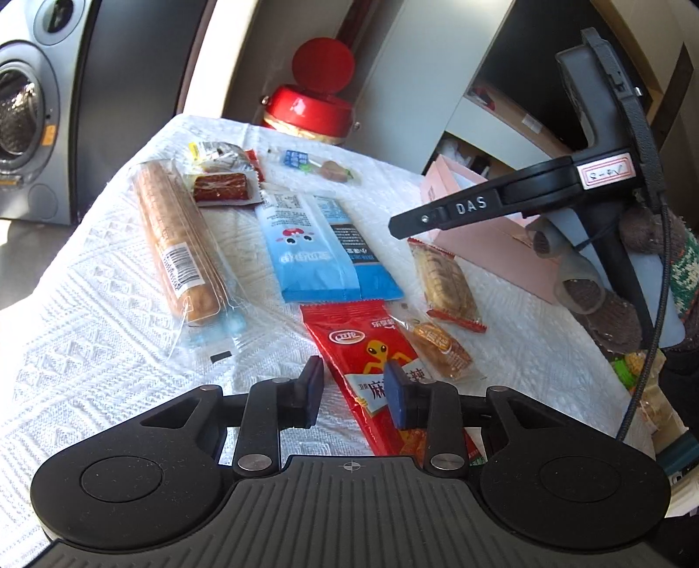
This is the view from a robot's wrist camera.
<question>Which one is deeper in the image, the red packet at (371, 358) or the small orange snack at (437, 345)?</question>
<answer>The small orange snack.</answer>
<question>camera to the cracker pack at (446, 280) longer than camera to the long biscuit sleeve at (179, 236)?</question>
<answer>Yes.</answer>
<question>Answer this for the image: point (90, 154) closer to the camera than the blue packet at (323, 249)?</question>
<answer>No.</answer>
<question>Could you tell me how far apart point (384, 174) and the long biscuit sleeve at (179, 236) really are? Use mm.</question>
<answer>384 millimeters.</answer>
